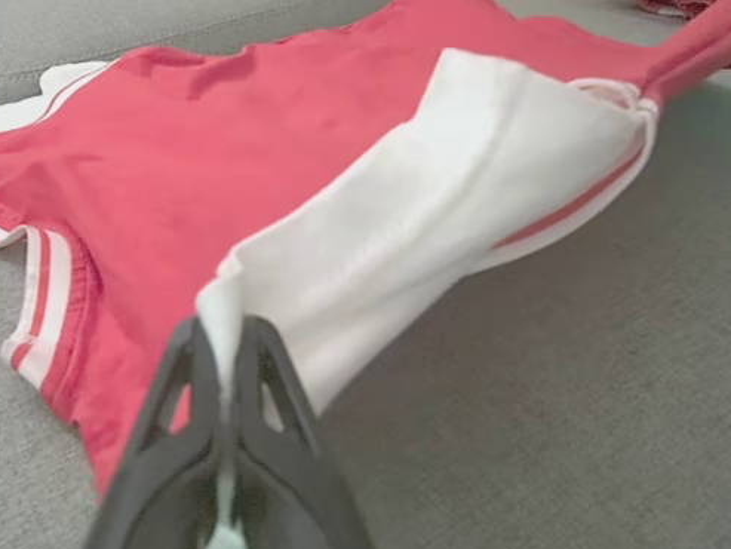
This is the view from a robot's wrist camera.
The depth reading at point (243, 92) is 39 cm.
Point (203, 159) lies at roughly 31 cm from the camera.
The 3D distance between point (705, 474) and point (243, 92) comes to 28 cm.
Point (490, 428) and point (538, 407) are 2 cm apart.
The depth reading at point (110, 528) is 7 cm.
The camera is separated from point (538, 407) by 24 cm.
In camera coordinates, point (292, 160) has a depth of 32 cm.
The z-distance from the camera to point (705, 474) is 23 cm.
